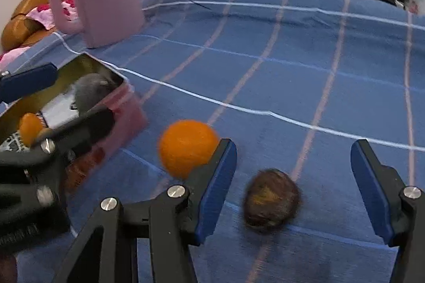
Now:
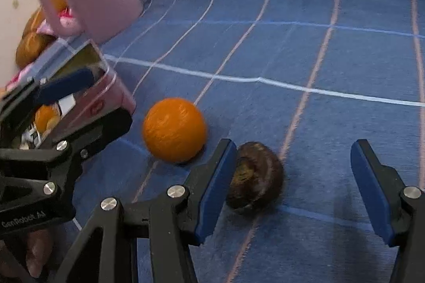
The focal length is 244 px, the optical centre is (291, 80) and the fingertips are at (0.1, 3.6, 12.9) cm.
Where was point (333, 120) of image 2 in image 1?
[336, 156]
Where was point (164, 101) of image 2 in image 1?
[183, 123]
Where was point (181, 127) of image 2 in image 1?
[202, 150]
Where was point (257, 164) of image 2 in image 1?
[278, 188]
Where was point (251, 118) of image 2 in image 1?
[263, 147]
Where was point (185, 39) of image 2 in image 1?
[192, 62]
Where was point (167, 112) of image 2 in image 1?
[187, 134]
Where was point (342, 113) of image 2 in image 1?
[344, 150]
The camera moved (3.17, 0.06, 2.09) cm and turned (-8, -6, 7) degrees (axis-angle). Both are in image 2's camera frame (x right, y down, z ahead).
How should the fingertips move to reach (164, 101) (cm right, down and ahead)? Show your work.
Same point in image 1: (183, 123)
Lens distortion: too large to triangulate
Depth ≈ 15.3 cm
Right of the camera ≈ -8.9 cm
Down from the camera ≈ 1.5 cm
From the fingertips = (right, down, depth) - fingertips = (-8.9, 1.5, 15.3) - (0.1, 3.6, 12.9) = (-9.0, -2.1, 2.4) cm
Between the fingers? no
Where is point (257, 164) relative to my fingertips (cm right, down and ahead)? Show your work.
Same point in image 1: (278, 188)
Lens distortion: small
With the camera's turn undone = (278, 188) rotated by (8, 6, -7) degrees = (314, 149)
Disparity in x = 314 - 257 = 57 px
Pixels from centre = 314 - 291 = 23 px
Depth = (focal length * move right - pixels from centre * move ahead) / disparity = (244 * 3.17 - 23 * 2.09) / 57 = (773.48 - 48.07) / 57 = 725.41 / 57 = 12.7 cm
Right of the camera ≈ -1.9 cm
Down from the camera ≈ 4.6 cm
From the fingertips = (right, down, depth) - fingertips = (-1.9, 4.6, 12.7) - (0.1, 3.6, 12.9) = (-2.0, 1.0, -0.2) cm
Between the fingers? yes
